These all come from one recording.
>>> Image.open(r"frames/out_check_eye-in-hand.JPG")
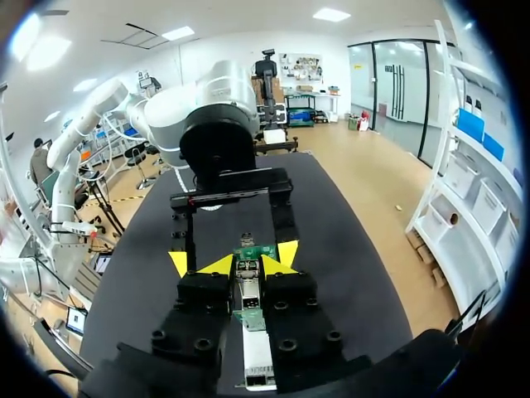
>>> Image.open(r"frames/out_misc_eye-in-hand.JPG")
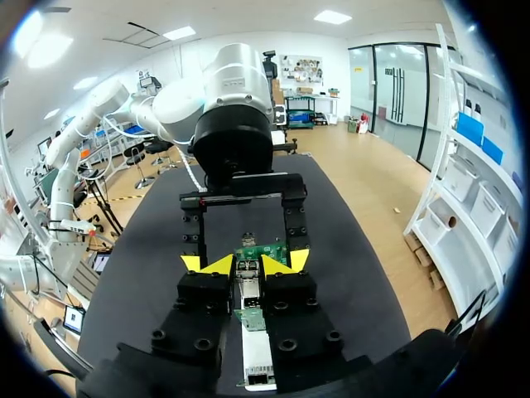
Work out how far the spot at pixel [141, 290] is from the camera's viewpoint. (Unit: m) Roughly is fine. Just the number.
0.3
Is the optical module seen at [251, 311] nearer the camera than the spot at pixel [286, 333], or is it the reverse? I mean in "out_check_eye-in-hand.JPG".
spot at pixel [286, 333]
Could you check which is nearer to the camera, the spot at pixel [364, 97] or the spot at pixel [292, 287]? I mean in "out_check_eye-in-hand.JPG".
spot at pixel [292, 287]
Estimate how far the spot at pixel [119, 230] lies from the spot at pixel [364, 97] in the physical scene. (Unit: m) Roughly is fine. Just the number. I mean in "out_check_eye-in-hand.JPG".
5.0
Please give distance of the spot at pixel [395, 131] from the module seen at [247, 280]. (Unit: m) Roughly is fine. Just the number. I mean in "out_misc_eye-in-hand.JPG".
4.0
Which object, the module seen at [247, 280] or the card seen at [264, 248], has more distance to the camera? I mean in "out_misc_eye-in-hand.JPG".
card
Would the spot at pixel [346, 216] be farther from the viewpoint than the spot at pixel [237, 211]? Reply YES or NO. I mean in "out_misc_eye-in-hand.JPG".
NO
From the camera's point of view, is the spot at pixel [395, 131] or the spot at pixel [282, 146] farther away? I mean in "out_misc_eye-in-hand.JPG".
spot at pixel [395, 131]
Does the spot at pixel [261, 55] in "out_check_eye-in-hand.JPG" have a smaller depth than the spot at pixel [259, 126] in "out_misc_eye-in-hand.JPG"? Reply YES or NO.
NO
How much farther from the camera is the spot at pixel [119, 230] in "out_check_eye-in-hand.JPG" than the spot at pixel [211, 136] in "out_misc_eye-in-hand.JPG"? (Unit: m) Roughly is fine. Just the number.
1.2
